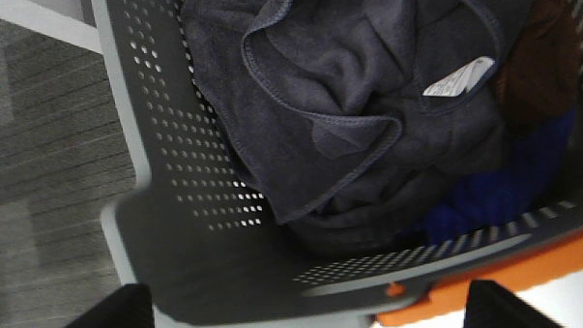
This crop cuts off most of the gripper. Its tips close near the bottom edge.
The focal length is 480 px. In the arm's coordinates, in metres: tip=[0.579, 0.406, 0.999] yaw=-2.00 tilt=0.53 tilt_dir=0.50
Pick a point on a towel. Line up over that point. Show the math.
Towel: pixel (358, 125)
Going straight down, the gripper lands at: (438, 225)
Offset right in the picture ≈ -0.043 m
Offset up in the picture ≈ 0.062 m
Picture right, in the arm's axes = (cos(yaw), sin(yaw)) = (cos(-2.00), sin(-2.00)) = (-0.416, -0.909)
Picture up, in the arm's axes = (-sin(yaw), cos(yaw)) = (0.909, -0.416)
Move = offset right · picture right + offset up · picture up = -0.043 · (-0.416, -0.909) + 0.062 · (0.909, -0.416) = (0.074, 0.013) m
Goal = tip + move = (0.579, 0.406) + (0.074, 0.013) = (0.653, 0.419) m
Distance to move = √(0.074² + 0.013²) = 0.075 m
Lined up to begin with (within 0.02 m)? 0.075 ≥ 0.02, so no
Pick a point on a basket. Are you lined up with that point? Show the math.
Basket: pixel (194, 300)
Going straight down, the gripper lands at: (438, 225)
Offset right in the picture ≈ -0.106 m
Offset up in the picture ≈ -0.034 m
Picture right, in the arm's axes = (cos(yaw), sin(yaw)) = (cos(-2.00), sin(-2.00)) = (-0.416, -0.909)
Picture up, in the arm's axes = (-sin(yaw), cos(yaw)) = (0.909, -0.416)
Move = offset right · picture right + offset up · picture up = -0.106 · (-0.416, -0.909) + (-0.034) · (0.909, -0.416) = (0.013, 0.110) m
Goal = tip + move = (0.579, 0.406) + (0.013, 0.110) = (0.592, 0.516) m
Distance to move = √(0.013² + 0.110²) = 0.111 m
Lined up (within 0.02 m)? 0.111 ≥ 0.02, so no
